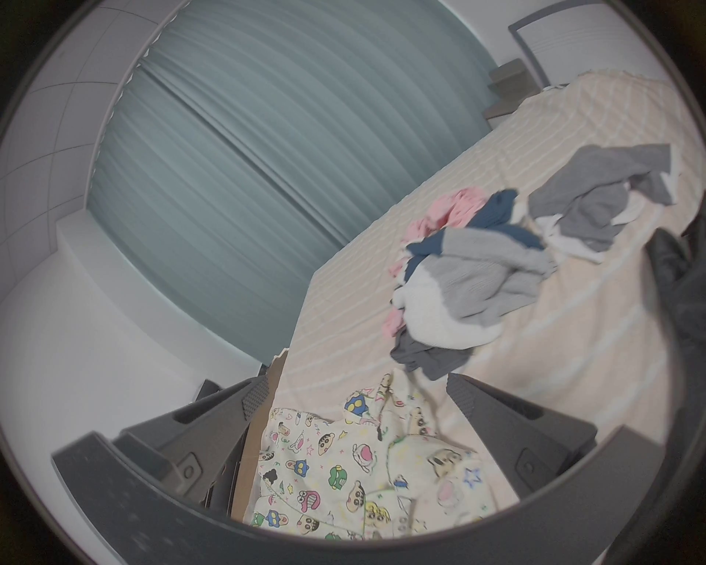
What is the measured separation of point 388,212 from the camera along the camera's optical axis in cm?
96.2

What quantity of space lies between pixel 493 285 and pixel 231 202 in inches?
57.79

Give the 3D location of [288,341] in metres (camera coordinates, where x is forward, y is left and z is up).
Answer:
(1.860, 0.660, -0.607)

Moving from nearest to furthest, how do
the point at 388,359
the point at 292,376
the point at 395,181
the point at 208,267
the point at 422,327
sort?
the point at 422,327 → the point at 388,359 → the point at 292,376 → the point at 395,181 → the point at 208,267

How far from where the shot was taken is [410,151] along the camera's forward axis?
100.8 cm

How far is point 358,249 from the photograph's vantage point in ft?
3.026

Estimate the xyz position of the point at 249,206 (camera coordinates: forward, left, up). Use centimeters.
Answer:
(114.3, 69.9, 51.9)

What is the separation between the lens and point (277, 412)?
1.621 feet

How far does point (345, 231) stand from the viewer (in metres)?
1.262

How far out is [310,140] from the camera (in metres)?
0.956

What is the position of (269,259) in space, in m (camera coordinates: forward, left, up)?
(1.369, 0.627, 0.177)

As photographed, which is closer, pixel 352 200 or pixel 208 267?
pixel 352 200

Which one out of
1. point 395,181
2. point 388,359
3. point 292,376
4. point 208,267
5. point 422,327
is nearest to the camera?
point 422,327

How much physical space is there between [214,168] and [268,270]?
33.16 inches

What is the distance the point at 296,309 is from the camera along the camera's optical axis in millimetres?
1649

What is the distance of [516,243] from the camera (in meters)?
0.229

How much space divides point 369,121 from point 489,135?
670mm

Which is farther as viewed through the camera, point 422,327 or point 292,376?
point 292,376

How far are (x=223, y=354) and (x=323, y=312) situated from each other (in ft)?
5.275

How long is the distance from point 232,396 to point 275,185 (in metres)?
1.291

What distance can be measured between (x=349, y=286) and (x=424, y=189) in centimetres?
58.2

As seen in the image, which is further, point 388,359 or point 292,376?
point 292,376

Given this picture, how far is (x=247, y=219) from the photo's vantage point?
1.193 meters
